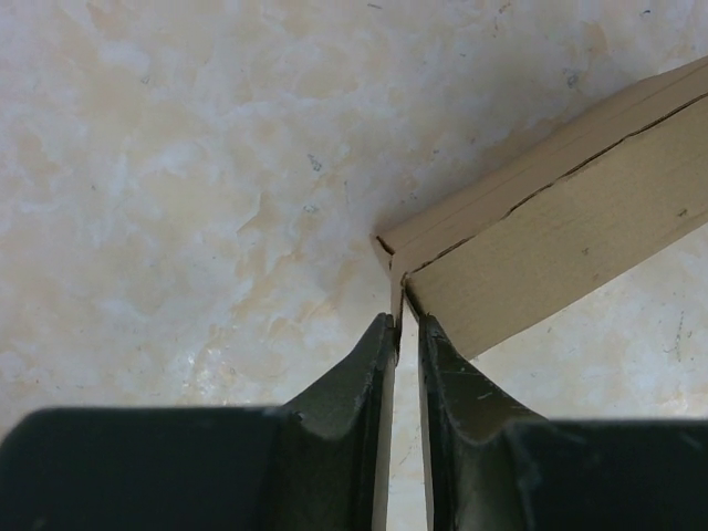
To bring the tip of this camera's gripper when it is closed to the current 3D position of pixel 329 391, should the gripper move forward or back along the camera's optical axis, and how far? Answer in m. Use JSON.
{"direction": "back", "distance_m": 0.060}

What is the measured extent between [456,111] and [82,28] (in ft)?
0.659

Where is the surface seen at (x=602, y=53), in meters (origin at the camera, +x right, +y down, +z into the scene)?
(0.142, -0.122, 0.259)

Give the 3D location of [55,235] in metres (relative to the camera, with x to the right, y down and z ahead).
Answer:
(-0.159, -0.016, 0.274)

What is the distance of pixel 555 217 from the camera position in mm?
173

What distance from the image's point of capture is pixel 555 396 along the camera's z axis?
281 mm

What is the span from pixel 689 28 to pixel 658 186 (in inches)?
6.18

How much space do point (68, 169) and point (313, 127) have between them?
13.2 centimetres

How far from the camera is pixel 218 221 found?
0.272 meters

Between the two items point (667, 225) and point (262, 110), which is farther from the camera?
point (262, 110)

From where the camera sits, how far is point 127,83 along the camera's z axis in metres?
0.265

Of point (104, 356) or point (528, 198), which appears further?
point (104, 356)

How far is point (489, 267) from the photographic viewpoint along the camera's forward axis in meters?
0.175

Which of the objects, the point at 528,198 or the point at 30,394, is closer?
the point at 528,198

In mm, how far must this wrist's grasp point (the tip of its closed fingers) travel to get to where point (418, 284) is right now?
32

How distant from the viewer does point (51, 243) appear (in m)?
0.274

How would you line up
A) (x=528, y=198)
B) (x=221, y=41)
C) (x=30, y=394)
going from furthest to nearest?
(x=30, y=394), (x=221, y=41), (x=528, y=198)

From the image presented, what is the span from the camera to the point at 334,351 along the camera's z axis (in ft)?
0.914

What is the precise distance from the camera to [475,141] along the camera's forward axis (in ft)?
0.870

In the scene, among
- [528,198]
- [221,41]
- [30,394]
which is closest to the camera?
[528,198]

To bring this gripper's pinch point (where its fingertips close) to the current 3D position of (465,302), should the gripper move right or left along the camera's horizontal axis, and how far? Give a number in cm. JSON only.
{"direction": "right", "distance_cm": 2.6}

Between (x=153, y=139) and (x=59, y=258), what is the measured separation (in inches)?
3.23

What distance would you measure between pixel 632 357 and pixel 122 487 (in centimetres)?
31.1

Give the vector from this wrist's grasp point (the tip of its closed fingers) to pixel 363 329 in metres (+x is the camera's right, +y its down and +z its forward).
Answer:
(-0.010, 0.017, 0.129)

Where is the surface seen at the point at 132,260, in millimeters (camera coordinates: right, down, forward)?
(-120, -3, 275)

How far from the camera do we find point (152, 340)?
0.279 m

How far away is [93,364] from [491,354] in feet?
0.742
